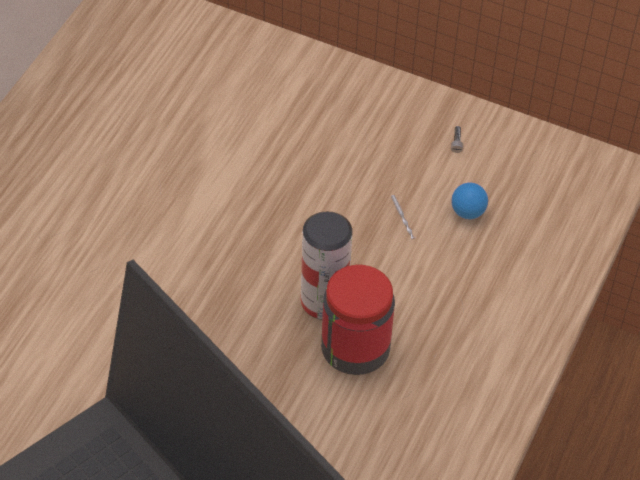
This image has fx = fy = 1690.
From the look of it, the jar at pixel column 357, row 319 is 5.7 ft from the camera.
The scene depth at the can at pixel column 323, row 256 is 5.8 ft.
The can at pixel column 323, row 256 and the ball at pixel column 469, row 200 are 0.8 ft apart.
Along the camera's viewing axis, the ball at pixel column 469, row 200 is 6.4 ft out.
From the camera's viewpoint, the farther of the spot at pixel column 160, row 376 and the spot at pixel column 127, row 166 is the spot at pixel column 127, row 166.
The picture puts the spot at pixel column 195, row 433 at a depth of 5.5 ft.
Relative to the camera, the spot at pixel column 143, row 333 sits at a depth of 5.5 ft.
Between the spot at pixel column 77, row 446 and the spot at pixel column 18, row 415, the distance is 0.3 ft.
